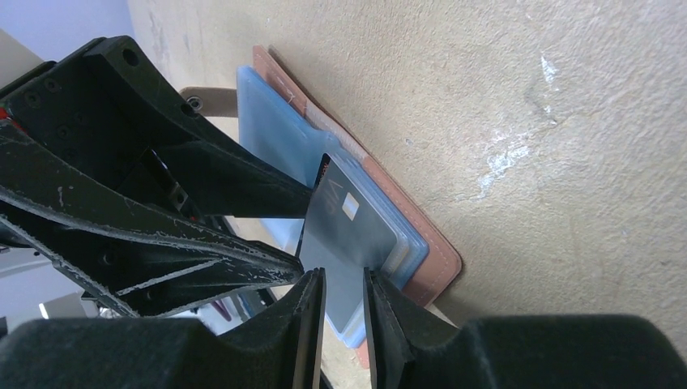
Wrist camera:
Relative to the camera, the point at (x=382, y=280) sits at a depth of 4.8 in.
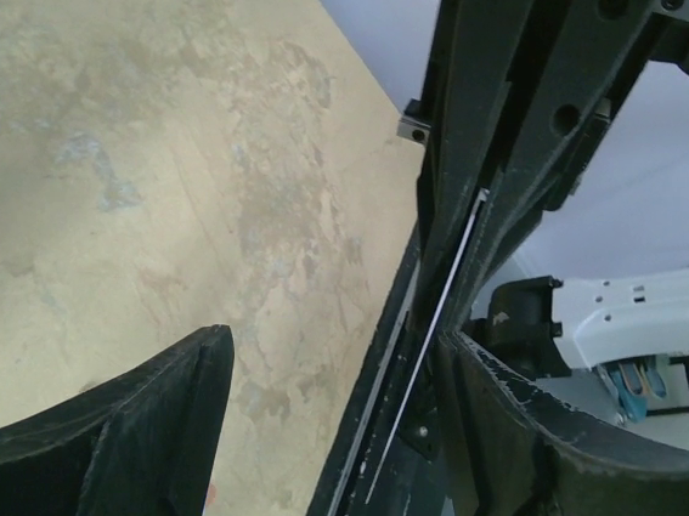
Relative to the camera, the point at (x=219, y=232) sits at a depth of 15.7 in.
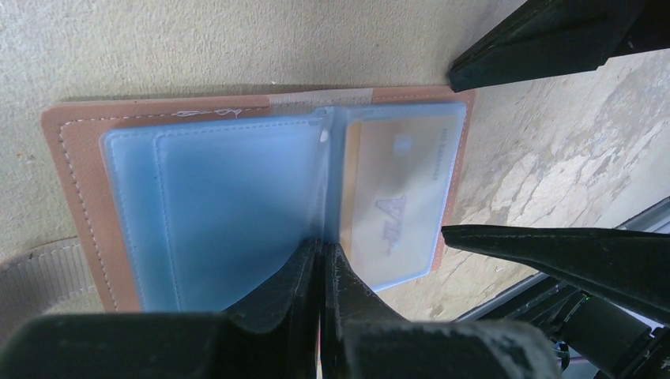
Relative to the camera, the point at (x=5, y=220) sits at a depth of 3.7 in.
